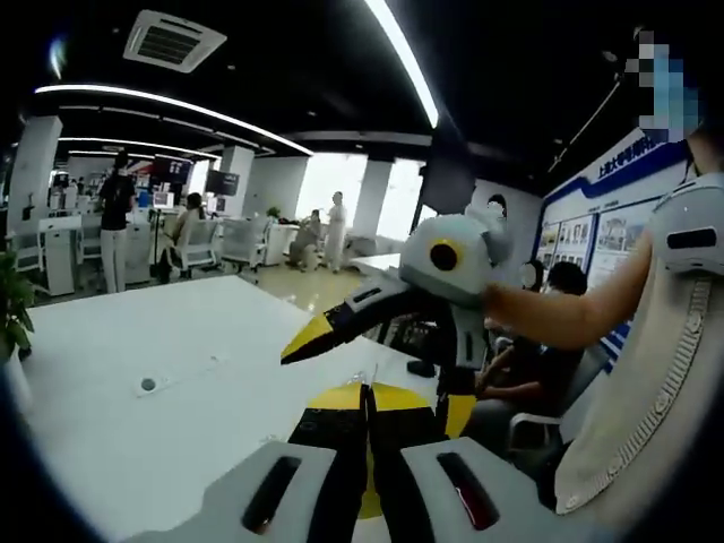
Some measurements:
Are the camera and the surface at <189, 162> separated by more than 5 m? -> no
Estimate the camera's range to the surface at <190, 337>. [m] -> 0.56
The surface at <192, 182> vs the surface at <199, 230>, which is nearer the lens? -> surface at <199, 230>
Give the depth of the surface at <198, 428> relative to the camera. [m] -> 0.30
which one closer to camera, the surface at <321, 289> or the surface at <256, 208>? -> surface at <321, 289>
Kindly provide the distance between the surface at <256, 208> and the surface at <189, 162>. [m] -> 3.59
